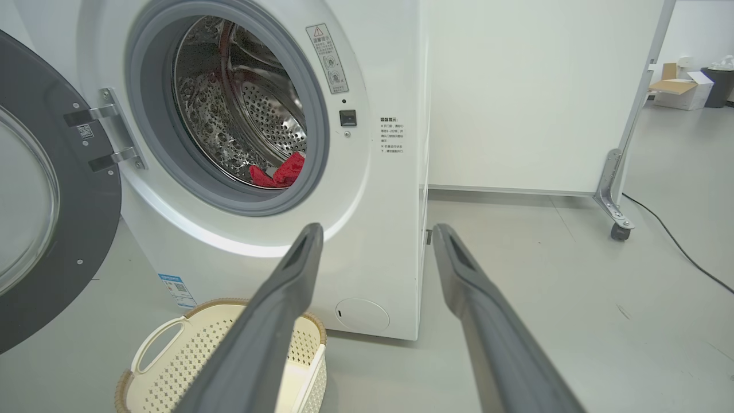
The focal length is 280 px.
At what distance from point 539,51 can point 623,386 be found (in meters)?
0.808

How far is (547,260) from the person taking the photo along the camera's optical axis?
0.763 meters

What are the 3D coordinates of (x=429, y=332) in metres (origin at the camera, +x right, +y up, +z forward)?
(0.137, -0.227, 0.608)

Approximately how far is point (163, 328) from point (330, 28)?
1.714 ft

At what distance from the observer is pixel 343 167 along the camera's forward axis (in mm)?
406

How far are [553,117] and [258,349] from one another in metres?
1.015

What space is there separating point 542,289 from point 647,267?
306 millimetres

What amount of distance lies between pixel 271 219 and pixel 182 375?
0.323 meters

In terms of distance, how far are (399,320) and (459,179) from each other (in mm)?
623

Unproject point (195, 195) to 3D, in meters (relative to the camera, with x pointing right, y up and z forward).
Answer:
(-0.306, 0.059, 0.498)

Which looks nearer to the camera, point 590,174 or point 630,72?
point 630,72

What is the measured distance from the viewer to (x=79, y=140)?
396 millimetres

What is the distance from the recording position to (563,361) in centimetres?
51.7

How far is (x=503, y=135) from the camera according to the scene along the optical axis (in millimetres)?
875

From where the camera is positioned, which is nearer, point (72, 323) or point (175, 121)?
point (175, 121)

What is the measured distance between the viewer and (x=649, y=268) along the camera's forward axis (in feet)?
2.284

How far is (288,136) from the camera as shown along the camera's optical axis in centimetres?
80.9

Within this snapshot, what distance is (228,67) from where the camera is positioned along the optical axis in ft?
2.417

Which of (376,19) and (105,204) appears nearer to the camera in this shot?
(376,19)

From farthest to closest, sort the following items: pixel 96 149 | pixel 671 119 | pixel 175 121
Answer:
pixel 671 119 > pixel 175 121 > pixel 96 149

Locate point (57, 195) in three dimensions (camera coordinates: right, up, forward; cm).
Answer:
(-43.4, 4.6, 37.4)

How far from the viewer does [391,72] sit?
1.032ft

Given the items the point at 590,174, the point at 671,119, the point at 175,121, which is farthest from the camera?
the point at 671,119
